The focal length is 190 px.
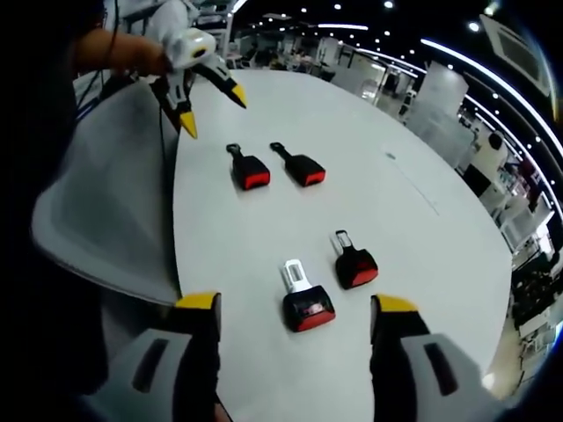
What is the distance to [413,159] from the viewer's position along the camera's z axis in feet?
1.867

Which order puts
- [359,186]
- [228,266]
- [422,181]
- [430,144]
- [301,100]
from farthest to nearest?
1. [430,144]
2. [301,100]
3. [422,181]
4. [359,186]
5. [228,266]

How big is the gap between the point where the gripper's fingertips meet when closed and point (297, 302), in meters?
0.067

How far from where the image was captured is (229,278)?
0.684 ft

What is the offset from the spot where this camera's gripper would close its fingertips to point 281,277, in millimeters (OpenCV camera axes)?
(-13, 15, 96)

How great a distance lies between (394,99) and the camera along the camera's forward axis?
140.45 inches

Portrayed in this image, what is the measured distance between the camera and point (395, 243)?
290mm

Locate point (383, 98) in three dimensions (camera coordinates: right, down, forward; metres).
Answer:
(2.470, -3.039, 3.637)

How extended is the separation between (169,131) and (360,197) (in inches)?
18.73

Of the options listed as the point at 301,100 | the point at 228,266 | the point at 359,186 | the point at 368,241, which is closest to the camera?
the point at 228,266

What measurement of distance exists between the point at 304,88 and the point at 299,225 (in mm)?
1047

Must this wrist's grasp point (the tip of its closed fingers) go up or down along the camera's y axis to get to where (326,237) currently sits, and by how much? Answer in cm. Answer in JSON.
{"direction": "up", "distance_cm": 2.8}

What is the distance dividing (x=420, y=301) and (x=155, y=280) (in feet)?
1.246

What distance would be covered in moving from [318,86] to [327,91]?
0.143m

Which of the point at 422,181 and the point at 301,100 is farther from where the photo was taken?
the point at 301,100

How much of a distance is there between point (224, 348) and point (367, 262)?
0.202 m

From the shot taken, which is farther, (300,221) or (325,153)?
(325,153)

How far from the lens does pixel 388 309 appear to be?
81mm

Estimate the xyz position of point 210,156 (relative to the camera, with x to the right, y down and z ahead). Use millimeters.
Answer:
(-163, -125, 353)

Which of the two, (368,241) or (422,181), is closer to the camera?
(368,241)

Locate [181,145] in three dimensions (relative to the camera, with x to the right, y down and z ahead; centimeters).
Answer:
(-25.2, -16.5, 36.5)

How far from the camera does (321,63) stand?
12.117 feet

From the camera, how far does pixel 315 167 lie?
13.00 inches

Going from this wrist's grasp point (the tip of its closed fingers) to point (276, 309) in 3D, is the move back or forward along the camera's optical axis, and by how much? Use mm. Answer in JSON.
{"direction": "forward", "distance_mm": 69}

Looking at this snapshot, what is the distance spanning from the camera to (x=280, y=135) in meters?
0.451

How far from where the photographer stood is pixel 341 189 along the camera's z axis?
0.351 meters

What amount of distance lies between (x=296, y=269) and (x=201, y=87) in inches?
40.81
